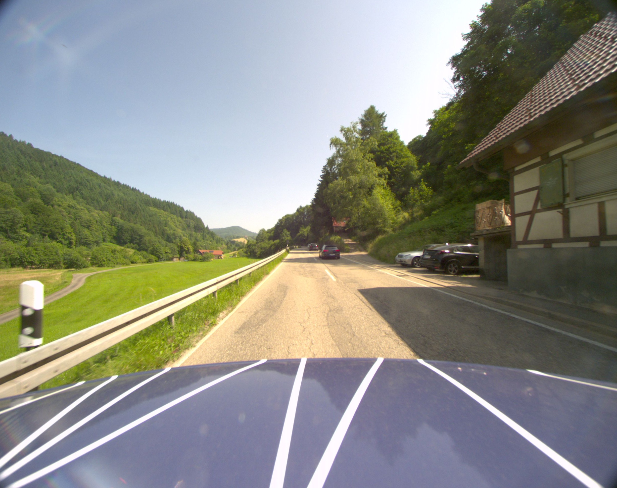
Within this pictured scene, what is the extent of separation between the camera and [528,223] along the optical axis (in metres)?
6.03

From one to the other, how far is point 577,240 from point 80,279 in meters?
98.7

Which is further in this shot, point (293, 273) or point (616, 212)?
point (293, 273)

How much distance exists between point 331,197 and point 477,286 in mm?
35843

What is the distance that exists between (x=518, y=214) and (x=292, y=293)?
694 cm

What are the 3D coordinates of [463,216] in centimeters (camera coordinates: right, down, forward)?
(1336, -234, 1971)

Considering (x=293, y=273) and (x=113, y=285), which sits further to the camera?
(x=113, y=285)

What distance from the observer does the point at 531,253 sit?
5.94m

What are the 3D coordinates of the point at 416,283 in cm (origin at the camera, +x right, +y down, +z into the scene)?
(459, 166, 971)

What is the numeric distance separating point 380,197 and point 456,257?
23.4 m

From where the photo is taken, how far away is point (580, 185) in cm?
496

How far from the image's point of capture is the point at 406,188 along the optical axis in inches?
2083

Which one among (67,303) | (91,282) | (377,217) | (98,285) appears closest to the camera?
(377,217)

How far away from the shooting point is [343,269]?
48.6 feet

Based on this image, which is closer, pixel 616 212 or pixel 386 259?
pixel 616 212

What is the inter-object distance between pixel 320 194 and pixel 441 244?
51.4 meters

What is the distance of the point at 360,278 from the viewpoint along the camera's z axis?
11.1m

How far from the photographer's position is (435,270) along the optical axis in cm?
1083

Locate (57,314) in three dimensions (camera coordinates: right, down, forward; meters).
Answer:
(-36.64, 10.31, 32.40)

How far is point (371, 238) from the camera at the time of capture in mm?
38750

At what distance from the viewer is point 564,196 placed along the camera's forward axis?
5.15 meters

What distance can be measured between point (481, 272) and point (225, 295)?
1054cm

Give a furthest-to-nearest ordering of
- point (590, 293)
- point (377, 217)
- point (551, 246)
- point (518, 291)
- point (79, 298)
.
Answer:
point (79, 298), point (377, 217), point (518, 291), point (551, 246), point (590, 293)
